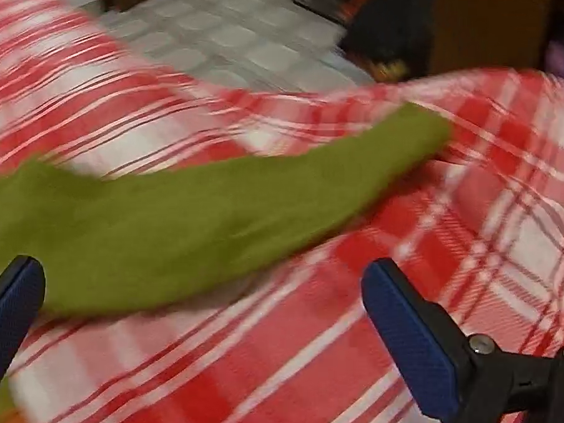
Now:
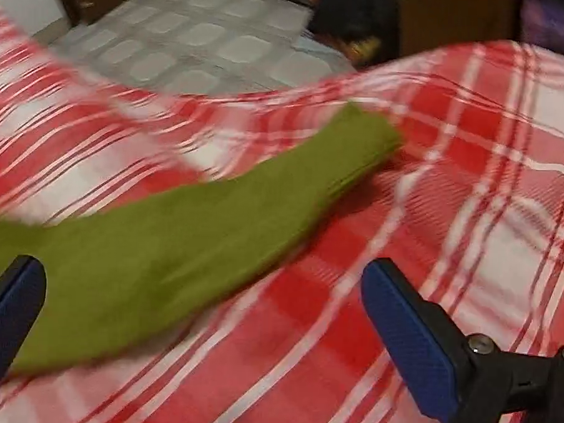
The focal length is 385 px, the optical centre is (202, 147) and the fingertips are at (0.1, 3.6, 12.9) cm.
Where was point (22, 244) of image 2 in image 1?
[79, 195]
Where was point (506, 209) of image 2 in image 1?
[534, 206]
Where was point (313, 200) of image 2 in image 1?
[373, 178]
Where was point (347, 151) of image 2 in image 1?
[403, 141]
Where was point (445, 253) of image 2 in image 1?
[484, 235]
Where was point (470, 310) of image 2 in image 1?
[502, 286]
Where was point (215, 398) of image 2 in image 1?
[280, 348]
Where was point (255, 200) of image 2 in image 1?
[320, 173]
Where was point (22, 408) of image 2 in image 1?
[66, 355]
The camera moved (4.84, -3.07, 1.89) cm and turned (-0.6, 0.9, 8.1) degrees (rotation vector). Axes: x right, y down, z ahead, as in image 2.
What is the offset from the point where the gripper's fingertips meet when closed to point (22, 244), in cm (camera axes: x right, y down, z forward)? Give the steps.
In image 1: (79, 195)
Lens distortion: too large to triangulate
Depth ≈ 28.3 cm
Right of the camera ≈ -14.7 cm
Down from the camera ≈ 7.9 cm
From the fingertips = (right, down, depth) - fingertips = (-14.7, 7.9, 28.3) - (0.1, 3.6, 12.9) = (-14.8, 4.3, 15.4) cm
Between the fingers? no
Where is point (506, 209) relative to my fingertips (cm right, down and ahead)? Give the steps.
In image 1: (534, 206)
Lens distortion: too large to triangulate
Depth ≈ 17.3 cm
Right of the camera ≈ 18.0 cm
Down from the camera ≈ 3.6 cm
From the fingertips = (right, down, depth) - fingertips = (18.0, 3.6, 17.3) - (0.1, 3.6, 12.9) = (17.9, 0.0, 4.4) cm
Between the fingers? no
